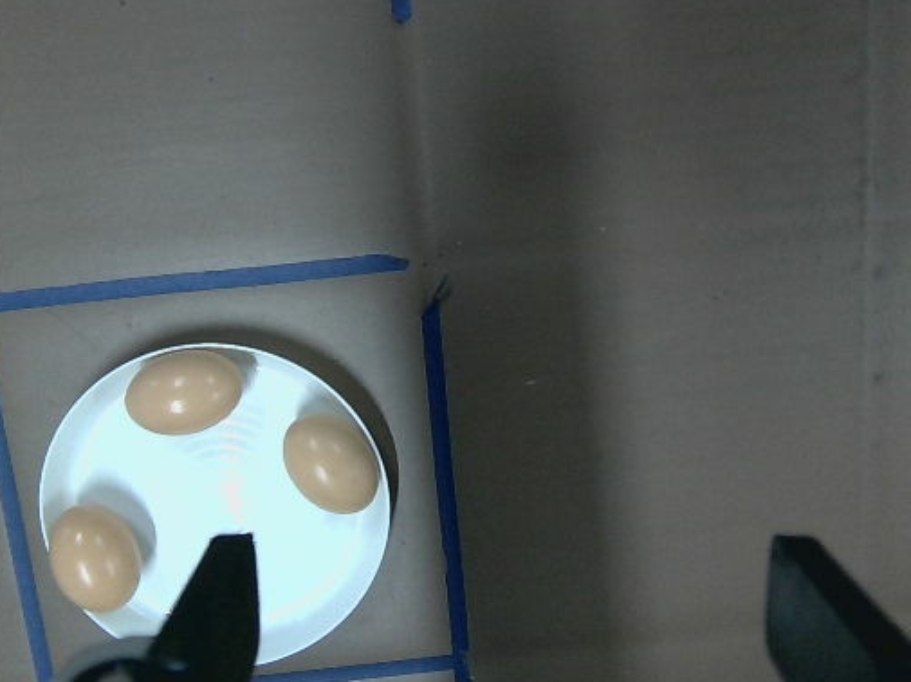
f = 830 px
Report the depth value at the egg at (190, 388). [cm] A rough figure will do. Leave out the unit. 41
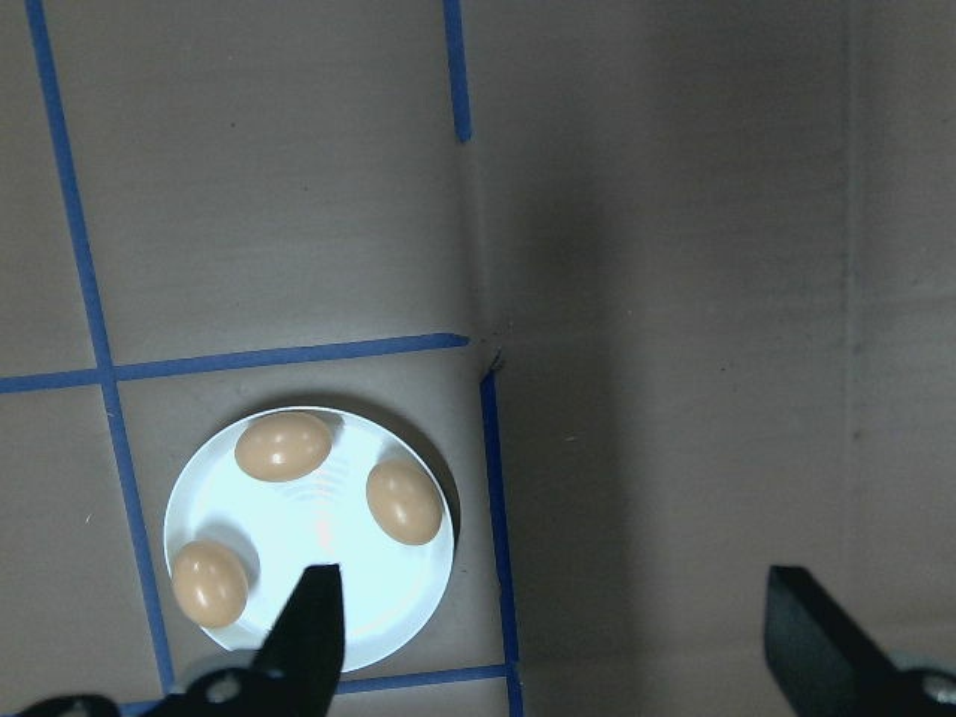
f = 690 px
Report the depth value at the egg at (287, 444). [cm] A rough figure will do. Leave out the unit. 41
